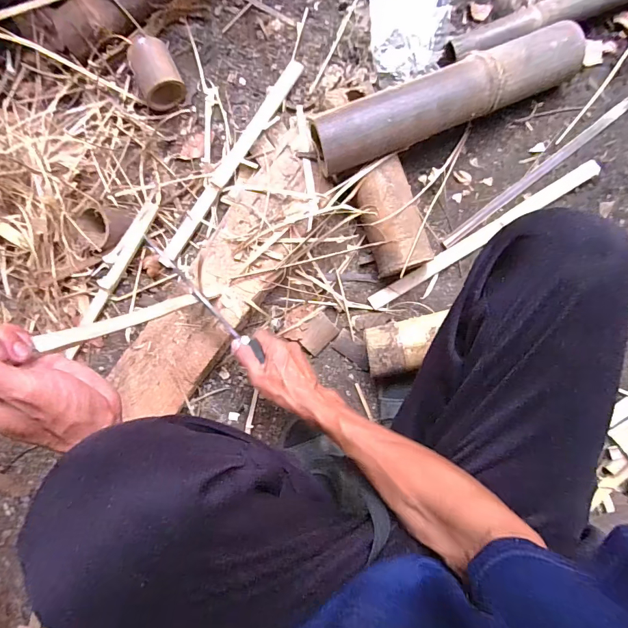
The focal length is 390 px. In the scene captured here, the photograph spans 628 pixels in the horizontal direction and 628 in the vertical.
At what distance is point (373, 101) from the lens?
1.714 feet

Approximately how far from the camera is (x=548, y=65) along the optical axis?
55.6 cm

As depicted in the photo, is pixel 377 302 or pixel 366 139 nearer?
pixel 366 139

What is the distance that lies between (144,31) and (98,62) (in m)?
0.092

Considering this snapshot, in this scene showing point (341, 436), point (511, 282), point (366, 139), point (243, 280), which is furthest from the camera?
point (243, 280)

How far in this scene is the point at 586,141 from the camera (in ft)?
2.018

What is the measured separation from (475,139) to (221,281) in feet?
1.505

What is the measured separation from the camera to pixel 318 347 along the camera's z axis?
65.5 centimetres

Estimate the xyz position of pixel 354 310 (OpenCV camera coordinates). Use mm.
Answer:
(68, -5, 656)

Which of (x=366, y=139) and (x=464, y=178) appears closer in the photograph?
(x=366, y=139)

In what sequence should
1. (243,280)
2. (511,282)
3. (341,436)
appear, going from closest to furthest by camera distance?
(511,282) < (341,436) < (243,280)

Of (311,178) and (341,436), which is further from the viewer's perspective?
(311,178)

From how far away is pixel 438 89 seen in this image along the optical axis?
53.0 cm

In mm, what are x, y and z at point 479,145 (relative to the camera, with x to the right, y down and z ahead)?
(262, -267, 631)

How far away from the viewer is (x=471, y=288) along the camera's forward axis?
366 millimetres

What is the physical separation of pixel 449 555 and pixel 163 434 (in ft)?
0.844

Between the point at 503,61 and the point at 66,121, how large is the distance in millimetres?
686

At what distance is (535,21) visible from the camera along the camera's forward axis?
0.581 m

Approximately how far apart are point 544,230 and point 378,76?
44.6 cm

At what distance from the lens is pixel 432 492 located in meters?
0.342

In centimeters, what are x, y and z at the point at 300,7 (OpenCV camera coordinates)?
(-2.2, -50.3, 65.6)

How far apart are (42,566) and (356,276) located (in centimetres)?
53.6

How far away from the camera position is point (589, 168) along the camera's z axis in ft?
1.989
